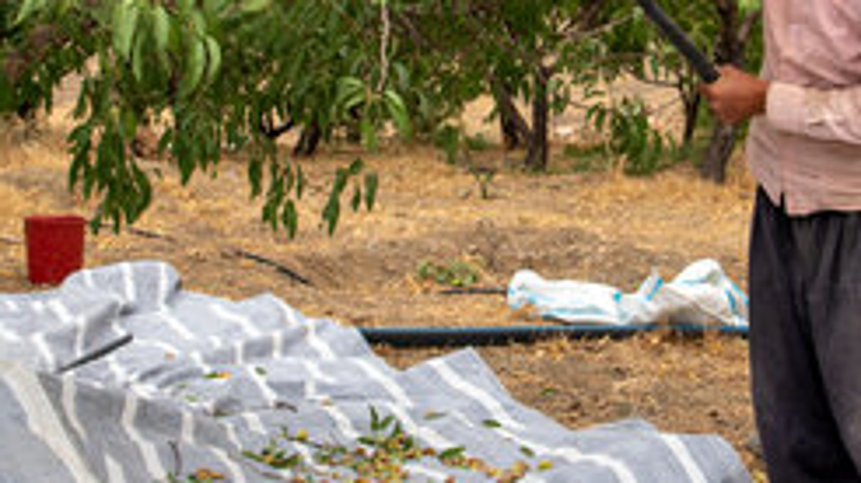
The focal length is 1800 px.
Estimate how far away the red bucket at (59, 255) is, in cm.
903.9
